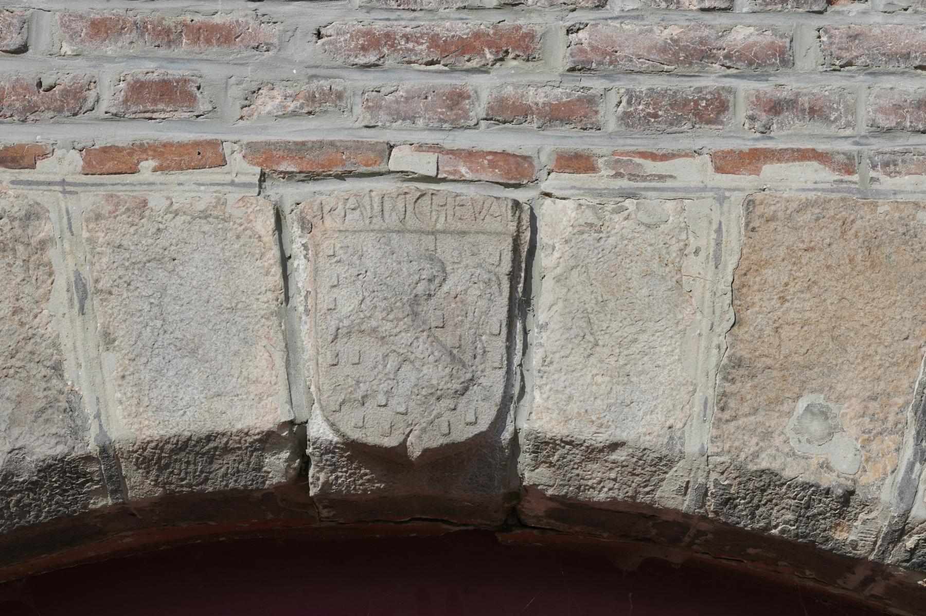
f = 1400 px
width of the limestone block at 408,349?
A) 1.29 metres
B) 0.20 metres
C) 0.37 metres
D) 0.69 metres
B)

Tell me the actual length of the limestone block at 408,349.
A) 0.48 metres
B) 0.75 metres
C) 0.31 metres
C)

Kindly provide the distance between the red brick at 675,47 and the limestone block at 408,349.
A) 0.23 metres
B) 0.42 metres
B)

